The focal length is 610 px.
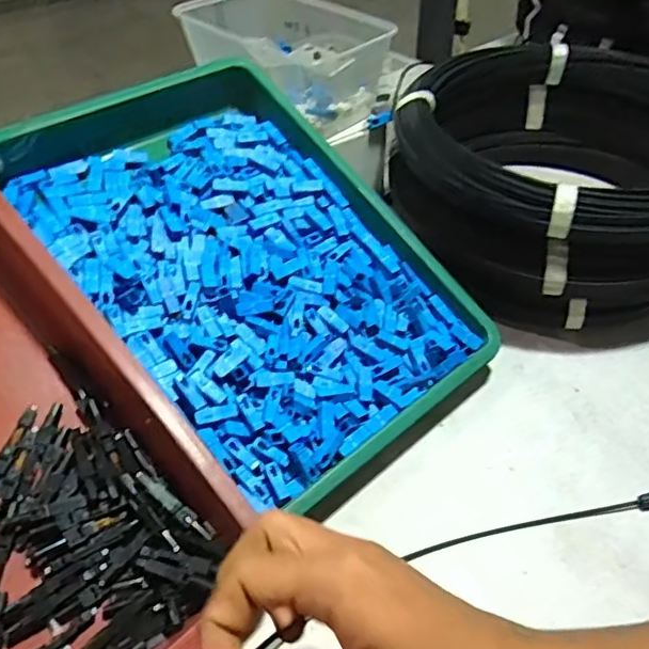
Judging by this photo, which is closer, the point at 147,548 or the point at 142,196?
the point at 147,548

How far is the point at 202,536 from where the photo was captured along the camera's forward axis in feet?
1.120

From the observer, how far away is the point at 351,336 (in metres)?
0.436

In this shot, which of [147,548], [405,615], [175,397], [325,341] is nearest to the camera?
[405,615]

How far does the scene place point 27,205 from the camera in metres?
0.441

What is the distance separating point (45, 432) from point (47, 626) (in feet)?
0.352

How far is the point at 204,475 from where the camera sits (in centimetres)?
33.3

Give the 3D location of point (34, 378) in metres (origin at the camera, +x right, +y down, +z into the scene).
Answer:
(-0.175, 0.034, 0.387)

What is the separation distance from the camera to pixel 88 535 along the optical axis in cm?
34.0

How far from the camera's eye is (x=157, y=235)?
1.465 feet

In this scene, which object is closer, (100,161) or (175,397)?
(175,397)

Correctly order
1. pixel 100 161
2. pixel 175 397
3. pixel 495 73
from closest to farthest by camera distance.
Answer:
pixel 175 397, pixel 100 161, pixel 495 73

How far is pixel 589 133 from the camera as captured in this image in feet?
2.002

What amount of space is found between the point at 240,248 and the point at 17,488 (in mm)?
211

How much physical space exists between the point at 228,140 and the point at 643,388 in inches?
14.72

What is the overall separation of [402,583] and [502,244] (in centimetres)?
30.3

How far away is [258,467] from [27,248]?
0.605ft

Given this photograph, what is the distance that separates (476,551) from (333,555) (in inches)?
6.88

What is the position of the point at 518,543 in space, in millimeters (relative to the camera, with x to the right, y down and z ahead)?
(119, 134, 354)

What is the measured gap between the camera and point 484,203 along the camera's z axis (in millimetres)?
448

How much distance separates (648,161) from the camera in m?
0.577

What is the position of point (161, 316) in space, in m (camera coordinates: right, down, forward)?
(-0.106, -0.004, 0.414)

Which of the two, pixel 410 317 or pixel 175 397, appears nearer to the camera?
pixel 175 397
